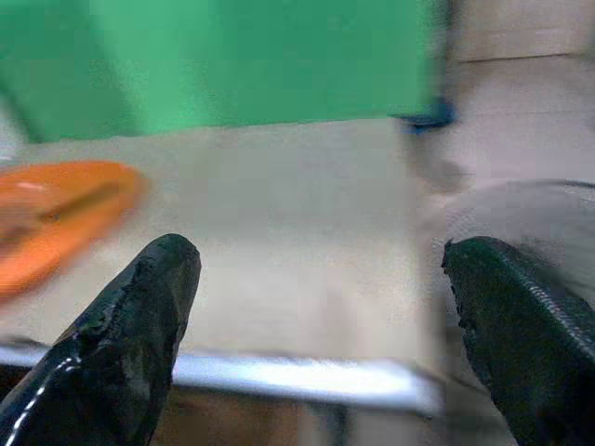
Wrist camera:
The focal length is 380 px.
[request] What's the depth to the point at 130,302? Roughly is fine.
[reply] 7 cm
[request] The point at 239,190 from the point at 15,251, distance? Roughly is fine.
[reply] 22 cm
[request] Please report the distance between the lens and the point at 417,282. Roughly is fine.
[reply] 27 cm
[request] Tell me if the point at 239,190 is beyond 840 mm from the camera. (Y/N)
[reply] N
